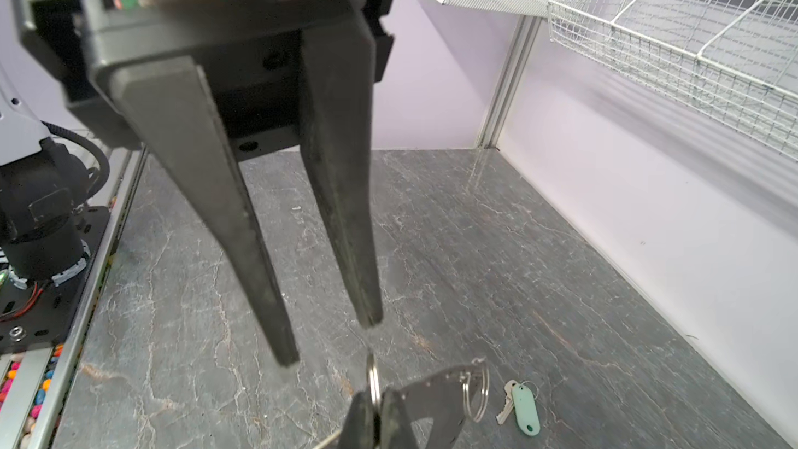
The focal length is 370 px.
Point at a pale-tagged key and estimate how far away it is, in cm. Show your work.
Pixel: (508, 388)
Edge pixels: (501, 424), (513, 380)
Span in pixels = √((513 - 501)² + (424 - 380)²) = 46 px
Actual span ≈ 4.6 cm
Distance from the camera = focal length · actual span / span in pixels = 370 · 4.6 / 46 = 37.0 cm
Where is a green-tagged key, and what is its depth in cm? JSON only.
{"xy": [527, 415], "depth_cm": 37.7}
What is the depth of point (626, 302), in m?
0.528
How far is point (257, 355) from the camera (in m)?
0.385
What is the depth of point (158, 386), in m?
0.346
